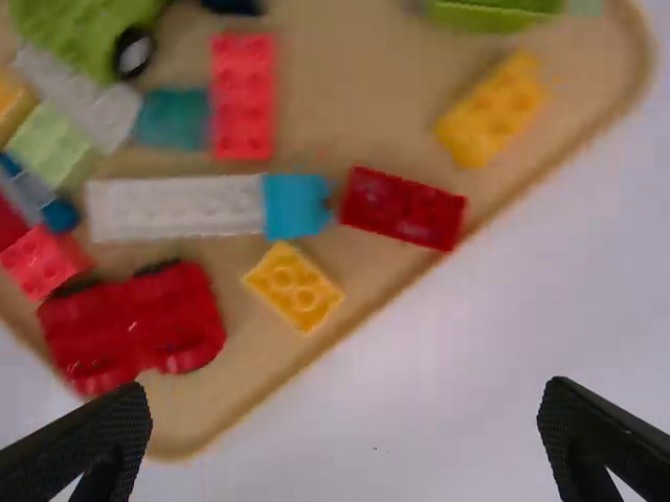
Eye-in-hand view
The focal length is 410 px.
* **the pale green block at (x=47, y=145) in-plane fingertip correction:** 15.7 centimetres to the left, 3.0 centimetres up
* **left/right shift for the small red block at (x=43, y=258):** 16.4 centimetres to the left
* **the yellow block at (x=285, y=279) forward separation from the fingertips along the gripper's axis:** 12.8 centimetres
* **sideways alignment to the yellow block at (x=285, y=279):** 3.3 centimetres to the left
